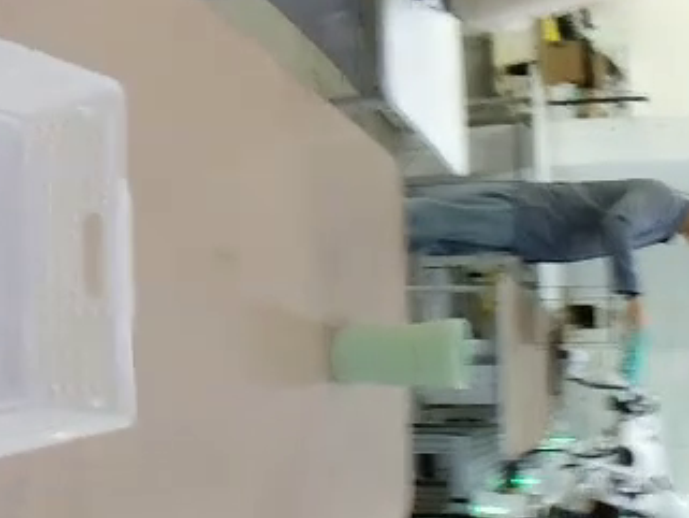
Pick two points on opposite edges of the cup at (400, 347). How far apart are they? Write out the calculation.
True span: about 7.5 cm
Endpoints: (400, 323), (400, 385)
Span in pixels = 385 - 323 = 62 px
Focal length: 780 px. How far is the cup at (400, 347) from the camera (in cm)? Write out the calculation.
Distance from the camera = focal length * true span / span in pixels = 780 * 7.5 / 62 = 94.4 cm
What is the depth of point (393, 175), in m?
1.174
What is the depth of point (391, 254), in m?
1.164
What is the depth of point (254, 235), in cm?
75.3
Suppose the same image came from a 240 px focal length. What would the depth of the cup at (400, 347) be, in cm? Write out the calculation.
Distance from the camera = focal length * true span / span in pixels = 240 * 7.5 / 62 = 29.0 cm
